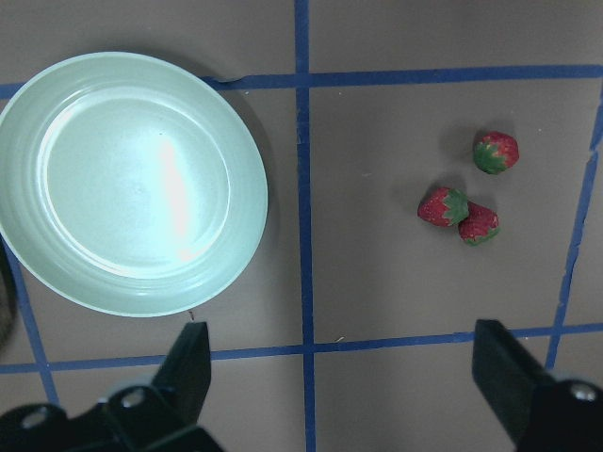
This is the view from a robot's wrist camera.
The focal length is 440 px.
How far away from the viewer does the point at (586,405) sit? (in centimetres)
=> 9.4 centimetres
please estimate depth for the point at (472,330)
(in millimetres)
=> 413 millimetres
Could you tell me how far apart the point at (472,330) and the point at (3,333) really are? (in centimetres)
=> 41.9 centimetres
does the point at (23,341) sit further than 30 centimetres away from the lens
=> yes
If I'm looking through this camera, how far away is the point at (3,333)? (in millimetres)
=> 378 millimetres
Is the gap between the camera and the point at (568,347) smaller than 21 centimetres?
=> no
